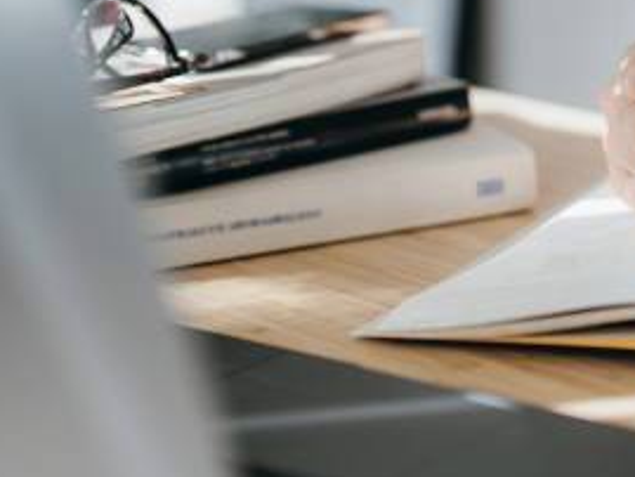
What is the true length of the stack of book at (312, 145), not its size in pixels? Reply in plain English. Estimated 0.22 m.
